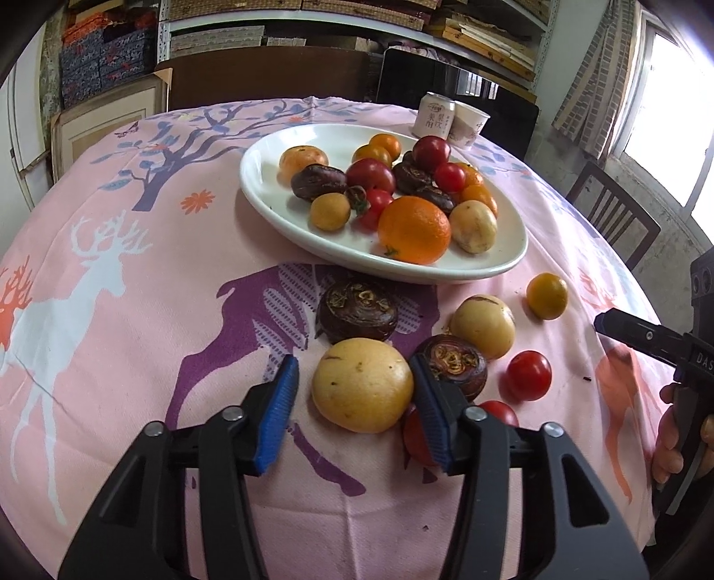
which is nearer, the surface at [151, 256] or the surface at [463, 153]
The surface at [151, 256]

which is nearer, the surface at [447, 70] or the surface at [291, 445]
The surface at [291, 445]

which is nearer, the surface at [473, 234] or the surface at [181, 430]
The surface at [181, 430]

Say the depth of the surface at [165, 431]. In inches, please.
2.4 inches

